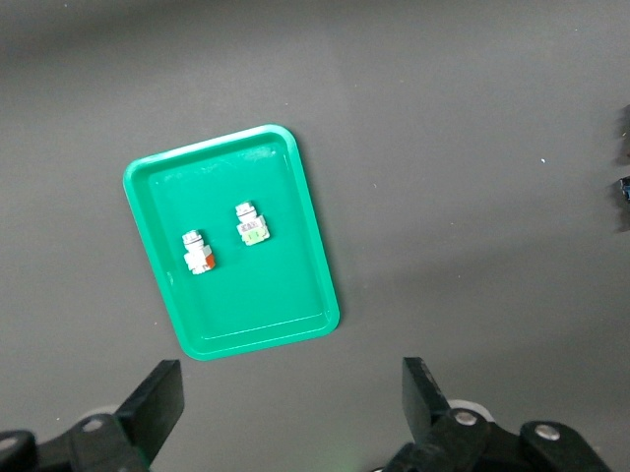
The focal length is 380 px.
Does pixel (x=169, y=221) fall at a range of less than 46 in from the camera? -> Yep
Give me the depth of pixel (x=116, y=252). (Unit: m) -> The estimated depth of pixel (x=116, y=252) from the camera is 0.612 m.
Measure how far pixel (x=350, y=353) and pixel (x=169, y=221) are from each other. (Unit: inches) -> The vector from pixel (x=350, y=353) to pixel (x=169, y=221) has a length of 14.3 in.
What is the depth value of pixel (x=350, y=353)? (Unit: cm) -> From where the picture was taken, pixel (x=350, y=353) is about 63.8 cm away.
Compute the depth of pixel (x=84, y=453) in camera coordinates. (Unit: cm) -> The camera sees pixel (x=84, y=453) at a depth of 9.2 cm.
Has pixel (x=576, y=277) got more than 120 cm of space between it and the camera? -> Nope
